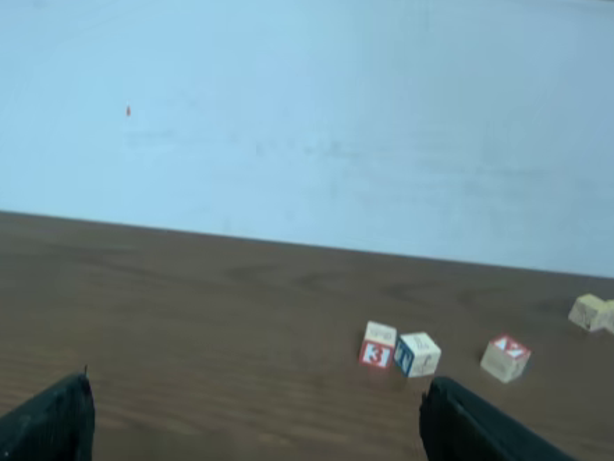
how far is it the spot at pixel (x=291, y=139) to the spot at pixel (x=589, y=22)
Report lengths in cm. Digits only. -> 37.2
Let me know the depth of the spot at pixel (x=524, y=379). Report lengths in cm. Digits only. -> 47.4
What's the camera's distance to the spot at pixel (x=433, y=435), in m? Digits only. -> 0.093
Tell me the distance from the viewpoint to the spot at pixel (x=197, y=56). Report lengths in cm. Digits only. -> 55.2
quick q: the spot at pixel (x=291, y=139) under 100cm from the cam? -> yep
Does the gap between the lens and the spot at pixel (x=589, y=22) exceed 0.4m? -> yep
